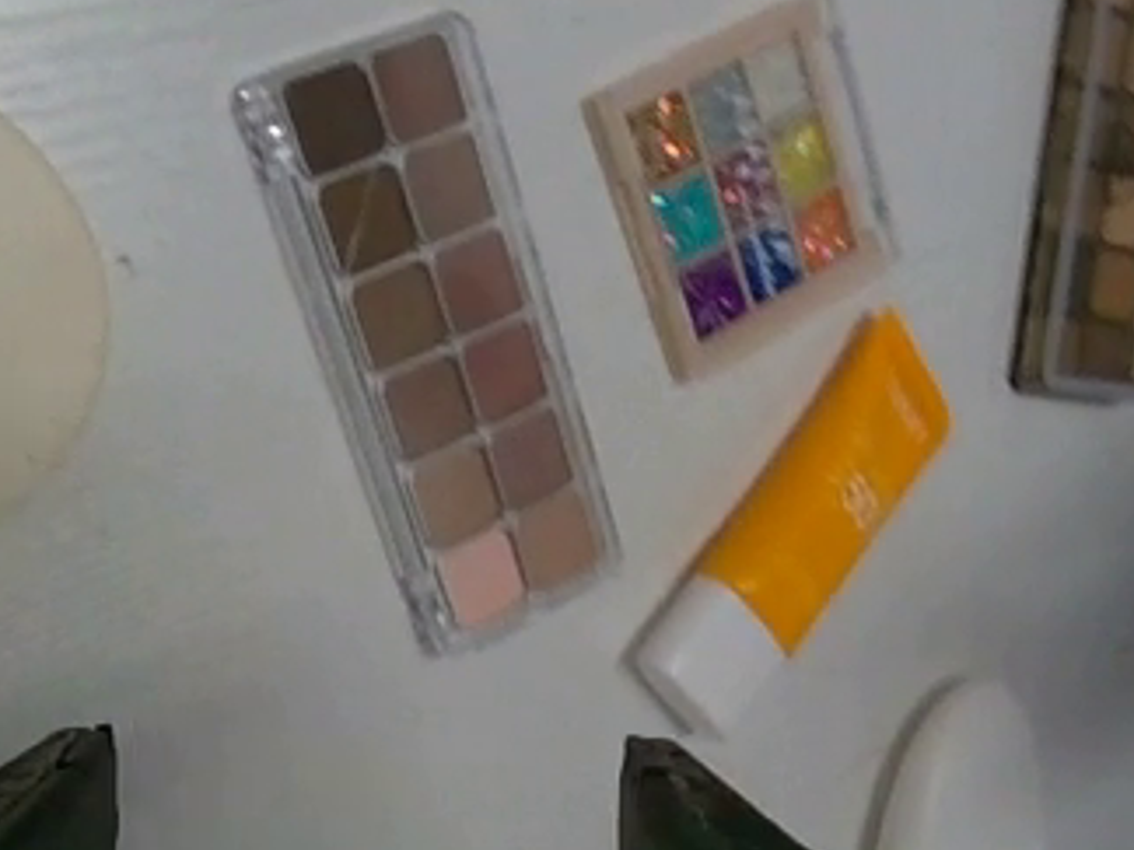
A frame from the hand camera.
The longest side of the brown palette near x=372, y=138 is approximately 13 centimeters.
In this image, the depth of the brown palette near x=372, y=138 is roughly 28 centimeters.
